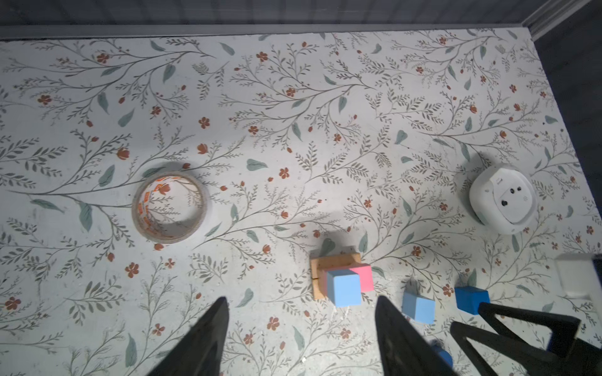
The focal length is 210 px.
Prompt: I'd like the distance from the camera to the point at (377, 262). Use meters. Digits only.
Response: 0.330

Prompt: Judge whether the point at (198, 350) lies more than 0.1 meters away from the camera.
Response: Nope

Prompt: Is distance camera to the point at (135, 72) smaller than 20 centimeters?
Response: Nope

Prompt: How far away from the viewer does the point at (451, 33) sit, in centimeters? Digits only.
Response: 43.9

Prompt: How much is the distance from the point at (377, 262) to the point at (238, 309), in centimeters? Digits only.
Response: 21.4

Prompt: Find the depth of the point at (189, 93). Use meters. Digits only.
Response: 0.331

